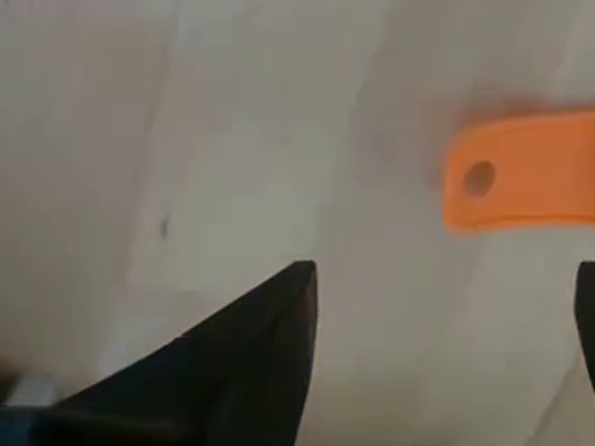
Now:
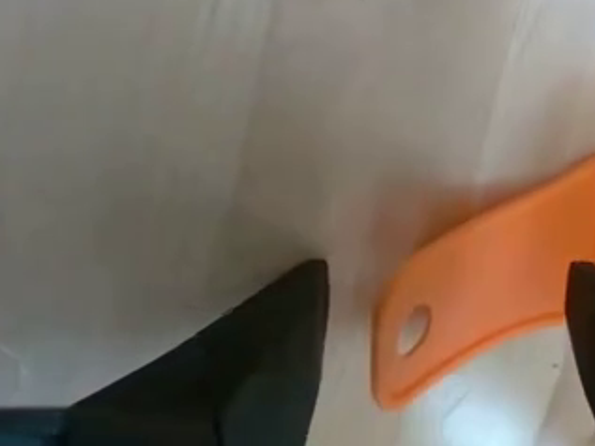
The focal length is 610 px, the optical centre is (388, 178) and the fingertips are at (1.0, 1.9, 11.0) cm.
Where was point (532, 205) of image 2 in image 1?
[592, 121]
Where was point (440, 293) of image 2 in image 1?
[504, 161]
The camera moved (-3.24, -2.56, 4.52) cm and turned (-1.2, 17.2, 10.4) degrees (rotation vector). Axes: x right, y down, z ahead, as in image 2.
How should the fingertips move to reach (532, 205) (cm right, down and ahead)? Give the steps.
Same point in image 1: (592, 121)
Lens distortion: small
Without the rotation = (592, 121) rotated by (1.2, -17.2, -10.4) degrees = (389, 93)
Disparity in x = 389 − 532 = -143 px
Pixels from centre = 389 − 388 = 1 px
Depth = (focal length × move right − pixels from centre × move ahead) ÷ disparity = (610 × (-3.24) − 1 × 4.52) ÷ (-143) = (-1976.4 − 4.52) ÷ (-143) = -1980.92 ÷ (-143) = 13.9 cm
Right of the camera = (x − centre x) × depth ÷ focal length = (532 − 388) × 13.9 ÷ 610 = 3.3 cm
Down from the camera = (y − centre y) × depth ÷ focal length = (205 − 178) × 13.9 ÷ 610 = 0.6 cm
From the fingertips = (right, down, depth) − fingertips = (3.3, 0.6, 13.9) − (1.0, 1.9, 11.0) = (2.3, -1.3, 2.9) cm
Would the fingertips close on that exact spot? no
